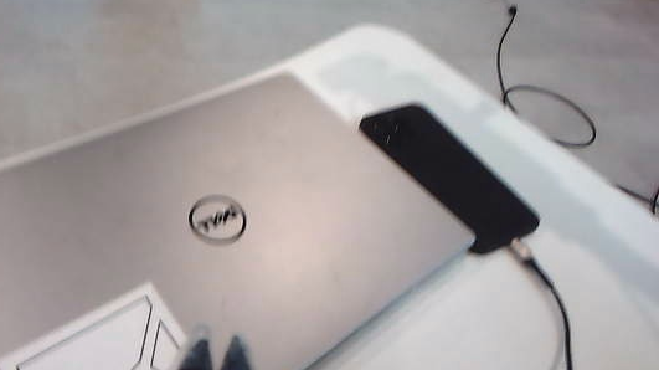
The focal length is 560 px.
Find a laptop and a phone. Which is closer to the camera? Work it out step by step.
Laptop: at (277, 231), depth: about 39.6 cm
Phone: at (406, 132), depth: about 51.6 cm
Compare the depths: 39.6 < 51.6
Closer to the camera: laptop
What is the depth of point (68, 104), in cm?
144.6
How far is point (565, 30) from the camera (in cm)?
229.6
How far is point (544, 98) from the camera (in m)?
1.904
